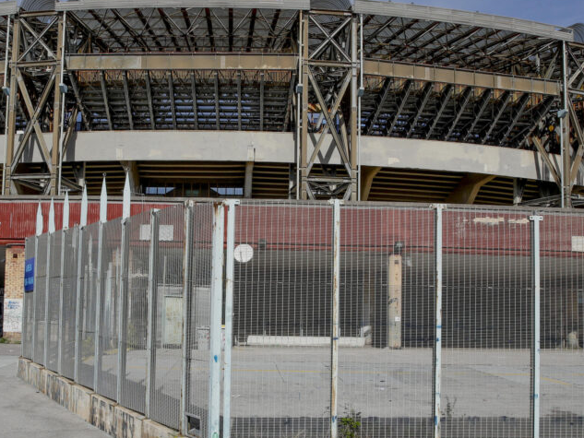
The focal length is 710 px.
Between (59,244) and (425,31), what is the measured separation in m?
26.6

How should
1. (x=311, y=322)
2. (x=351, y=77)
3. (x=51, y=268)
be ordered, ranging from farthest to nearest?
(x=351, y=77) → (x=51, y=268) → (x=311, y=322)

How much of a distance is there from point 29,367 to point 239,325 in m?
8.66

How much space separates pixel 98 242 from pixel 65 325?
2485 millimetres

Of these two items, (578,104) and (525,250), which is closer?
(525,250)

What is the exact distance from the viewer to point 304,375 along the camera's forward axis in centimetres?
699

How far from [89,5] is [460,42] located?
58.6 feet

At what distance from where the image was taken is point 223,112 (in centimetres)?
3800

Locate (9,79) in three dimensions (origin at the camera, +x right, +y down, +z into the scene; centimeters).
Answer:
(-1337, -661, 3287)

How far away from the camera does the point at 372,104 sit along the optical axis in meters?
38.0

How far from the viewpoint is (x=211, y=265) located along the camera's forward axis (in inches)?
267

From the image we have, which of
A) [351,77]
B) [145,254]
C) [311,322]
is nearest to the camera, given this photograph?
[311,322]

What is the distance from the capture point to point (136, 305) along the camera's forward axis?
8350mm

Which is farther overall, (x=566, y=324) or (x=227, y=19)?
(x=227, y=19)

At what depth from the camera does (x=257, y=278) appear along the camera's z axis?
21.9 ft

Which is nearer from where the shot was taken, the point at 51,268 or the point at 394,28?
the point at 51,268

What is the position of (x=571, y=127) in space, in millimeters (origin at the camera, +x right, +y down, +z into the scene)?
(14318, -4669, 38819)

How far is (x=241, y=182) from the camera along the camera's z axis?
38.0m

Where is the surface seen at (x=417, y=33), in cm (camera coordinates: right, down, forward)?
(588, -881, 3522)

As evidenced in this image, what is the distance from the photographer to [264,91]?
35878 mm

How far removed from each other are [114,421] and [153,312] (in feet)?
5.94

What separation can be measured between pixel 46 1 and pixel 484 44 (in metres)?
21.4

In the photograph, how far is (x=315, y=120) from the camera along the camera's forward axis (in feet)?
115
